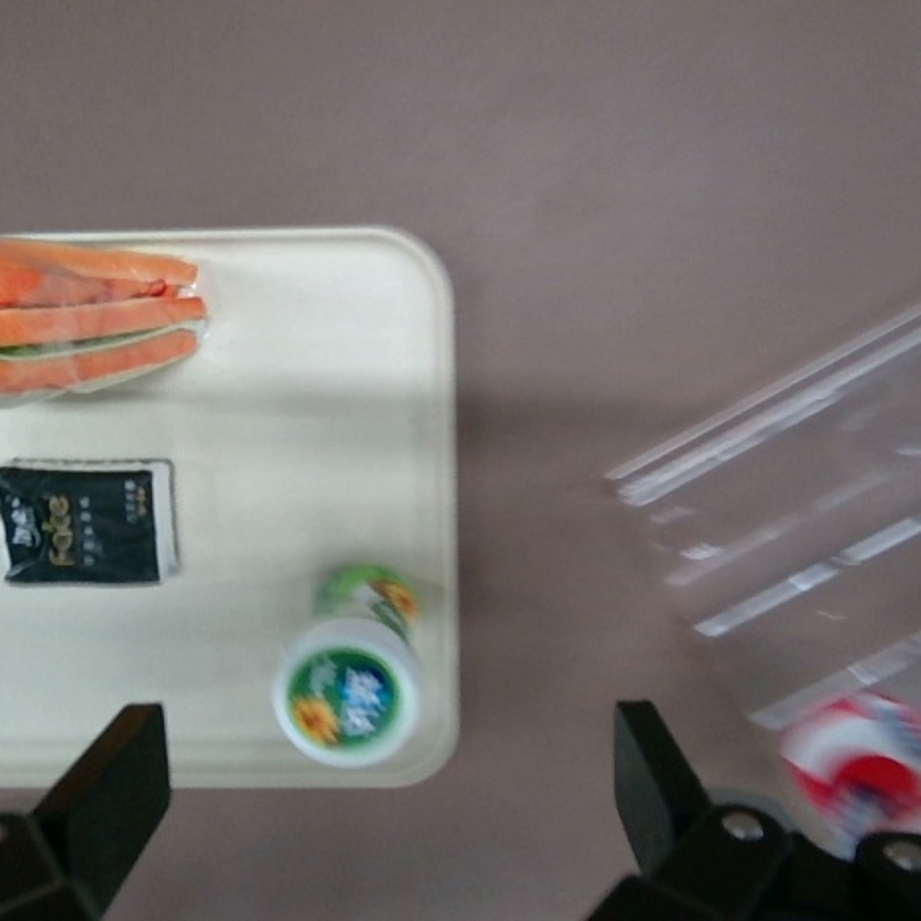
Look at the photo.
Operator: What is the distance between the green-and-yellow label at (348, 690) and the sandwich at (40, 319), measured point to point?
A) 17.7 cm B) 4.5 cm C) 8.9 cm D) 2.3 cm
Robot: A)
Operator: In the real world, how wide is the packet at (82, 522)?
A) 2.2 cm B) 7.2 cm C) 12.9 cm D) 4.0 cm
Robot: B)
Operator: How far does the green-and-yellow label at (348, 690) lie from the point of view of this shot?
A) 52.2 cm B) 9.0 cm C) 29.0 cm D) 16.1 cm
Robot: C)
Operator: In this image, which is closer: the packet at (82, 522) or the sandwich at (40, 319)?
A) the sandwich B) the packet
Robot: A)
